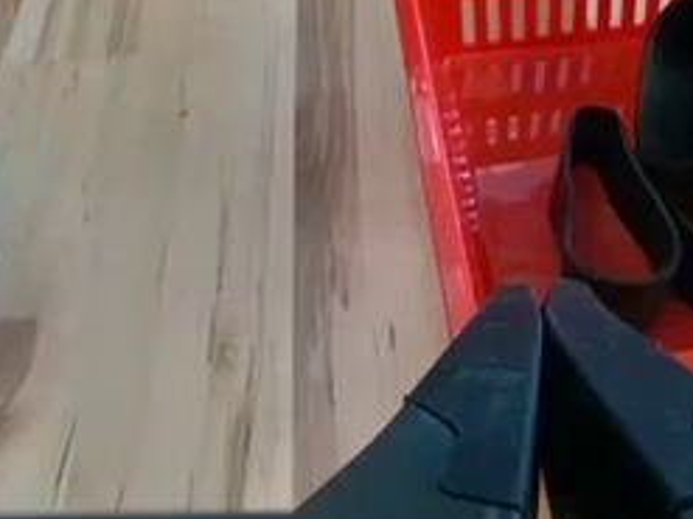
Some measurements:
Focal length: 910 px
The surface at [113, 18] vs the surface at [666, 481], which is nearer the lens?
The surface at [666, 481] is nearer.
Distance from camera to the surface at [161, 279]: does it exceed 10 centimeters? Write 1 for yes and 0 for no.
1
How far into the scene is the surface at [186, 194], counting from the camera?
About 23.6 centimeters.
is the surface at [245, 21] nearer to camera compared to the surface at [144, 464]
Write 1 for yes and 0 for no.
0
Give me the depth of the surface at [352, 447].
The camera is 18.8 centimeters from the surface at [352, 447].
Estimate the distance that separates the surface at [352, 447] and the surface at [161, 279].
The distance is about 6.4 centimeters.
I'm wondering how far the surface at [144, 464] is from the surface at [113, 18].
About 15.3 centimeters, straight-line.
